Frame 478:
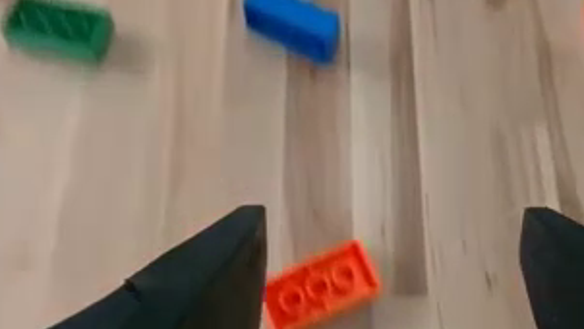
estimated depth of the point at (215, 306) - 0.076 m.
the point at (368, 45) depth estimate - 0.436 m.
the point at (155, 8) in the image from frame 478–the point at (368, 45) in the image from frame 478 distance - 0.154 m.
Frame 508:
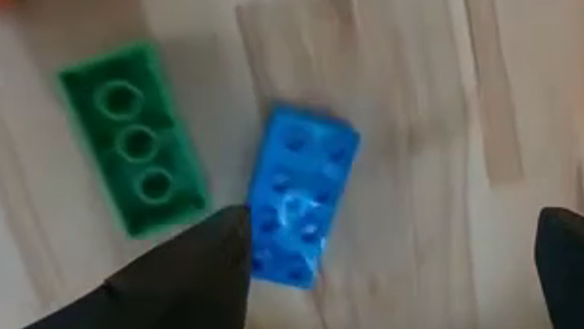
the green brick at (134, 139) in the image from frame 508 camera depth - 0.223 m.
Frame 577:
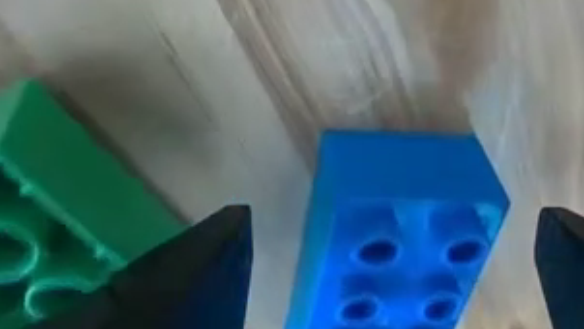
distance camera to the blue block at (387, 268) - 0.112 m.
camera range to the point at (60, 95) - 0.109 m.
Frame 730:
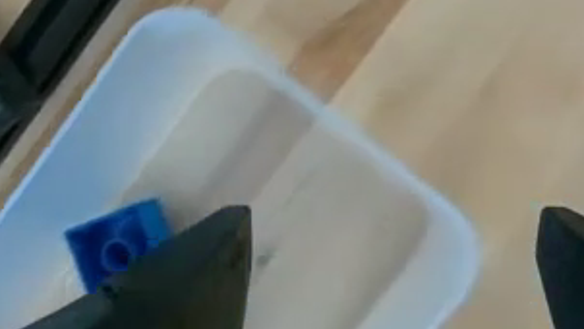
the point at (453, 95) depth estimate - 0.240 m.
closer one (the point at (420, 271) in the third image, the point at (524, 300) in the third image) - The point at (420, 271) in the third image.
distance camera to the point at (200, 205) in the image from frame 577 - 0.128 m.
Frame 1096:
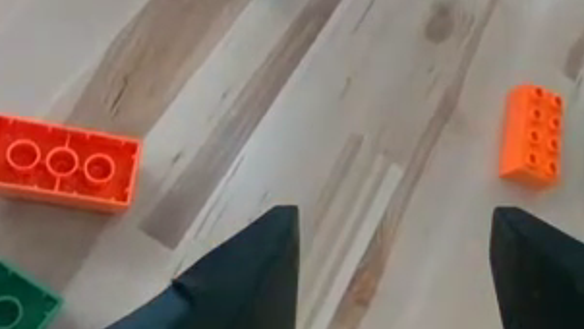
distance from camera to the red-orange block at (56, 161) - 0.292 m.
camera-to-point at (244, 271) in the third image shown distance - 0.099 m.
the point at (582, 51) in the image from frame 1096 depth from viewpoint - 0.458 m.
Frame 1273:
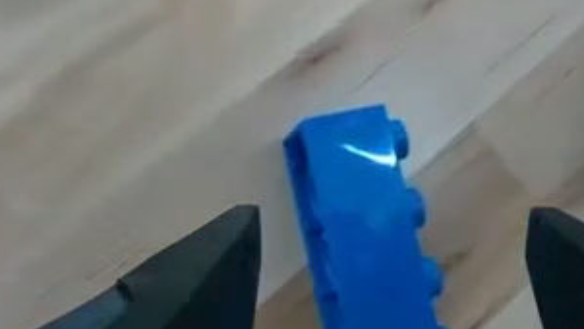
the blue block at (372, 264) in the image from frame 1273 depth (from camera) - 0.132 m.
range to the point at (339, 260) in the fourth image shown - 0.251 m.
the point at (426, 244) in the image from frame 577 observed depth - 0.110 m.
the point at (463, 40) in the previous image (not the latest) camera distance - 0.419 m.
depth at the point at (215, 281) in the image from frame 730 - 0.084 m.
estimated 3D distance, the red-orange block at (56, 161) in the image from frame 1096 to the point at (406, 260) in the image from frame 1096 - 0.193 m.
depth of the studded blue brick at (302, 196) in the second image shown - 0.236 m.
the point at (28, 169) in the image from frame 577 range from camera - 0.093 m.
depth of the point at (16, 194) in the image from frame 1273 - 0.154 m.
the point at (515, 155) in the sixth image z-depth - 0.172 m.
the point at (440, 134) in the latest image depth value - 0.170 m.
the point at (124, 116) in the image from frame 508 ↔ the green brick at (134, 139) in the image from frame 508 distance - 0.010 m.
